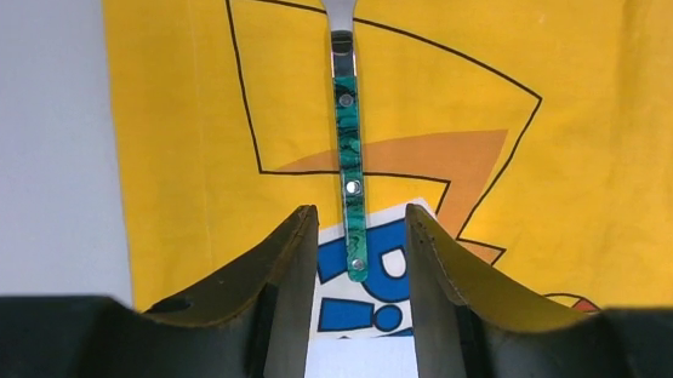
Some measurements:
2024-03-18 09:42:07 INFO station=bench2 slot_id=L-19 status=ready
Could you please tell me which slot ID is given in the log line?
L-19

Is the gripper pointing at the spot at column 347, row 107 tightly enough, meaning within 0.9 inches? Answer yes or no.
no

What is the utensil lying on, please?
A printed cloth

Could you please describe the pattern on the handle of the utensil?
The handle has a marbled green pattern with darker streaks.

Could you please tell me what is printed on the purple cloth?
The cloth is actually yellow, and it is printed with black outlines, orange-brown shapes and blue lettering on white.

